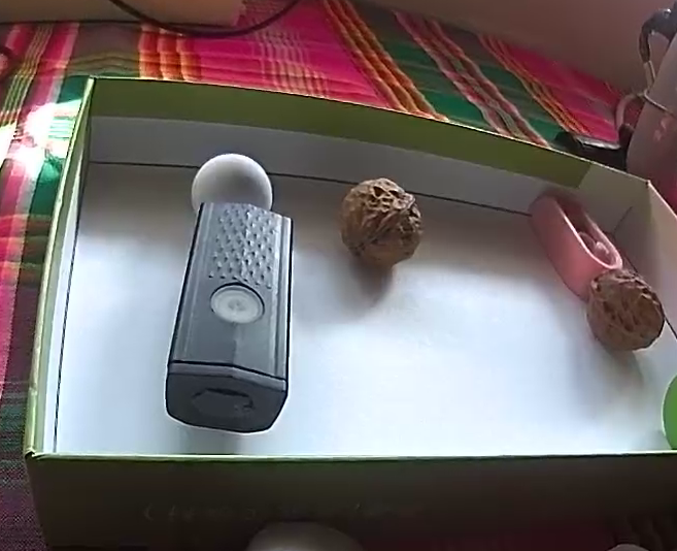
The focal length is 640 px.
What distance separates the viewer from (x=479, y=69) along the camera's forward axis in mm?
441

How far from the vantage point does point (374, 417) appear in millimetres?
165

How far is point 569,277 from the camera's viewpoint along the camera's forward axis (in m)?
0.243

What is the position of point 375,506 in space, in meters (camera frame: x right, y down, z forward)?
(0.008, 0.047, 0.124)

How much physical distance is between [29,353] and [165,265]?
49mm

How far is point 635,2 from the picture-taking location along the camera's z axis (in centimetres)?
52.1

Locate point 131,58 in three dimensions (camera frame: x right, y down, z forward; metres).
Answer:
(-0.100, -0.113, 0.296)

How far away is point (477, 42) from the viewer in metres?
0.501

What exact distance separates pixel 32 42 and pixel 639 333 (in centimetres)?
31.7

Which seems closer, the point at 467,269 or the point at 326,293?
the point at 326,293

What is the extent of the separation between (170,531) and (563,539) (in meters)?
0.104

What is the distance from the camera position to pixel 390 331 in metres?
0.192

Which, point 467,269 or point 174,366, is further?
point 467,269

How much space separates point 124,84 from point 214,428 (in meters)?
0.123

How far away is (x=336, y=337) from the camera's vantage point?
0.183m

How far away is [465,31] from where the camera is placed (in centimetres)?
51.8

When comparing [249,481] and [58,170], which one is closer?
[249,481]

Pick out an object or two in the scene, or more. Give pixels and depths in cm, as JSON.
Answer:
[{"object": "green box", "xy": [400, 489], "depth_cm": 12.1}]
